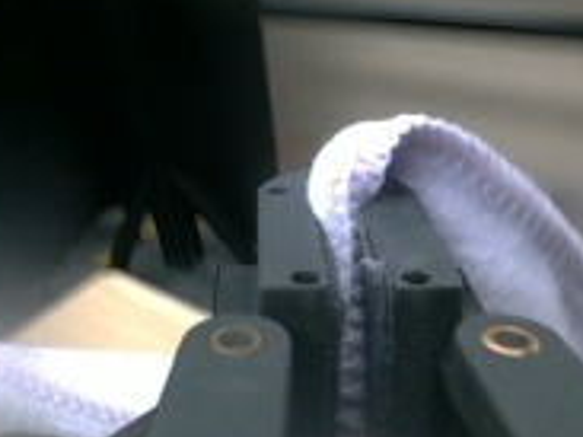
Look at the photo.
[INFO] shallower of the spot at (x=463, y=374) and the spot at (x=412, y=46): spot at (x=463, y=374)
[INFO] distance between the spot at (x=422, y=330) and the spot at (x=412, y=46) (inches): 56.7
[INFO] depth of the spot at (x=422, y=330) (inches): 3.1
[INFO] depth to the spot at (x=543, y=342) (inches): 2.8
